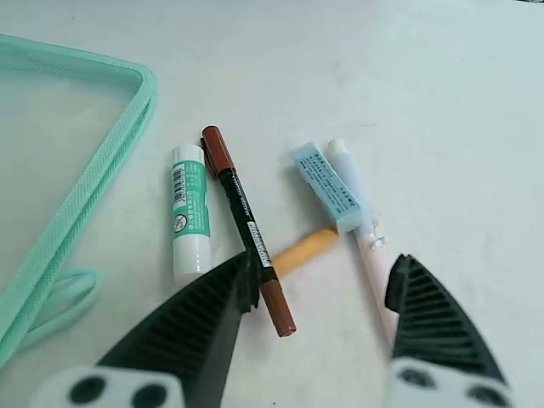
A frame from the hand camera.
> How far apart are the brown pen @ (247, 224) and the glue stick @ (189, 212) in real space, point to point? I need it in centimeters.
They're about 3.1 cm apart.
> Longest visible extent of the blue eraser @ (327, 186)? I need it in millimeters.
Roughly 55 mm.
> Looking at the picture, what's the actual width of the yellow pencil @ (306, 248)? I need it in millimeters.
About 12 mm.
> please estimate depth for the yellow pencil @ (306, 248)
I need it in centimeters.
Maybe 19.5 cm.
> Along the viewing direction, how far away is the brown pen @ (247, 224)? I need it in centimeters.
It's about 19.4 cm away.
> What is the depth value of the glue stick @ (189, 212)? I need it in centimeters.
Its depth is about 19.5 cm.
